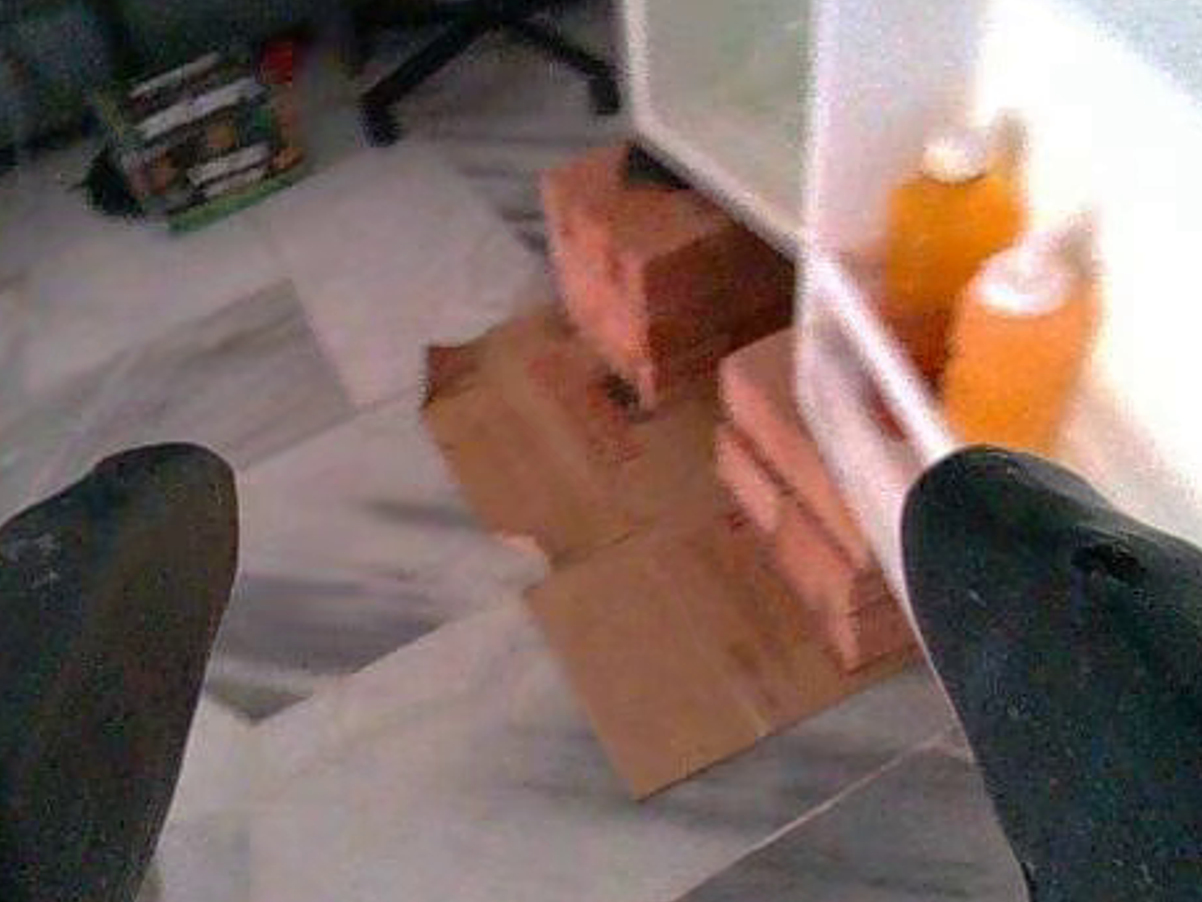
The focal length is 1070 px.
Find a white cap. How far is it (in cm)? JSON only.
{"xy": [961, 153], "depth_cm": 53.3}
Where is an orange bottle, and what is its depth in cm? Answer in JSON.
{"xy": [1024, 322], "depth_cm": 49.6}
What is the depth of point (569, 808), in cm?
85.2
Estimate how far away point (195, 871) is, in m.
0.873
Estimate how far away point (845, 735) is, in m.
0.851
